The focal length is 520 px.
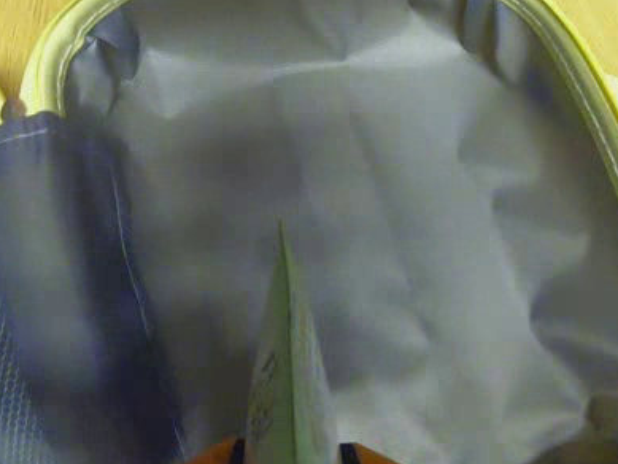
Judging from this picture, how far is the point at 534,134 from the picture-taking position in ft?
0.77

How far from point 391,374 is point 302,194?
0.10m

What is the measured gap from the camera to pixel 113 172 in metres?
0.21

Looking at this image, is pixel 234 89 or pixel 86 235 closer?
pixel 86 235

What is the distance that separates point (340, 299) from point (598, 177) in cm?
13.6

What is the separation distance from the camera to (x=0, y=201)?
0.517ft

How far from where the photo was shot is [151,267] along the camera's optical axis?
0.703 ft

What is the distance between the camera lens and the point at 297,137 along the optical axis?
0.795 ft

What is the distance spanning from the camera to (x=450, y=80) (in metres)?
0.25

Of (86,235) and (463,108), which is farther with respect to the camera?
(463,108)

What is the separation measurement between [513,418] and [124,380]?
180 mm

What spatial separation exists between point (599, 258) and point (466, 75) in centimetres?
12.6

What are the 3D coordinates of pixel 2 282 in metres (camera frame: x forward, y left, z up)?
(0.156, 0.109, -0.020)

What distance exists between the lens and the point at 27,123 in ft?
0.53

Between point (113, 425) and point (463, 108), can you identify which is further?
point (463, 108)

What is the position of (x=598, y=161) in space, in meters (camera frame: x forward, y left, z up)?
(0.202, -0.131, 0.036)

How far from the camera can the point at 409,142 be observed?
0.809ft

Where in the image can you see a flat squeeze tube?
(285, 402)
